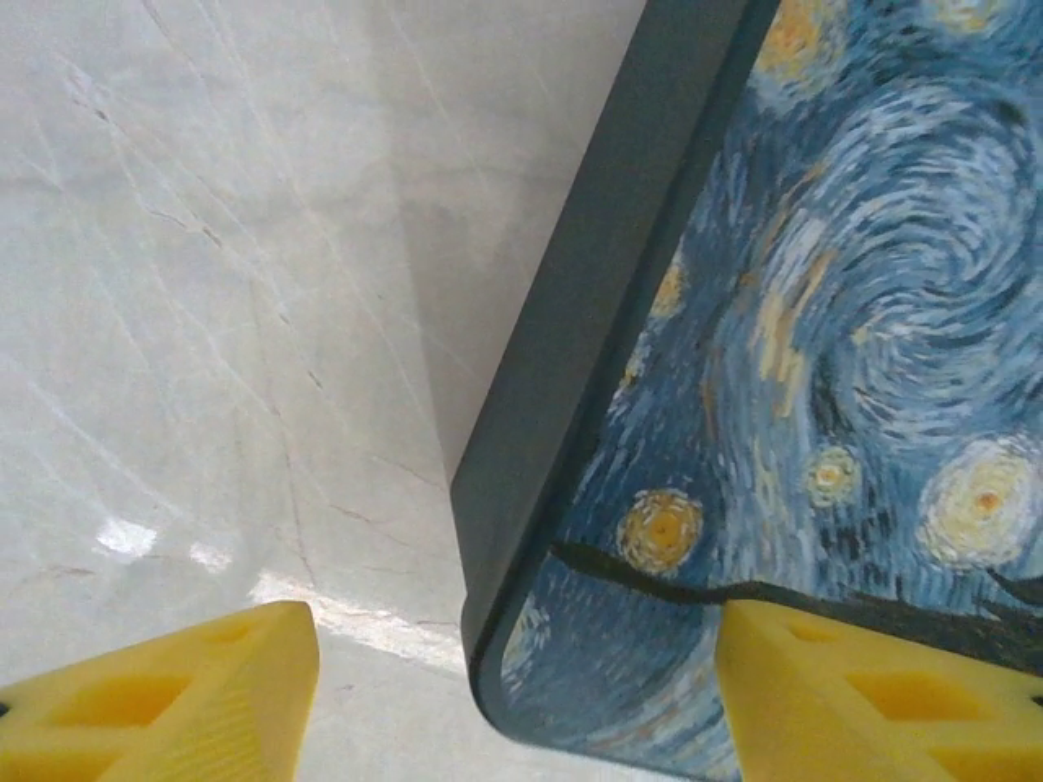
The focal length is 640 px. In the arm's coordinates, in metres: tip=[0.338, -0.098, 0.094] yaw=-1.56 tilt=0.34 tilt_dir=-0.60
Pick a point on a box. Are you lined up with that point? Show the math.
Box: at (783, 325)
Where the gripper would land: (517, 635)
Gap right in the image ~ 0.036 m
Gap up in the image ~ 0.045 m
Image right, in the arm's axes = (cos(yaw), sin(yaw)) = (cos(-1.56), sin(-1.56)) = (0.011, -1.000)
Image up, in the arm's axes = (-sin(yaw), cos(yaw)) = (1.000, 0.011)
Move = gap right * image right + gap up * image up = 0.036 * (0.011, -1.000) + 0.045 * (1.000, 0.011) = (0.045, -0.036) m
Target = tip + move = (0.338, -0.098) + (0.045, -0.036) = (0.383, -0.134) m
Distance to move = sqrt(0.045**2 + (-0.036)**2) = 0.058 m
Lined up (within 0.02 m)? 0.058 >= 0.02, so no
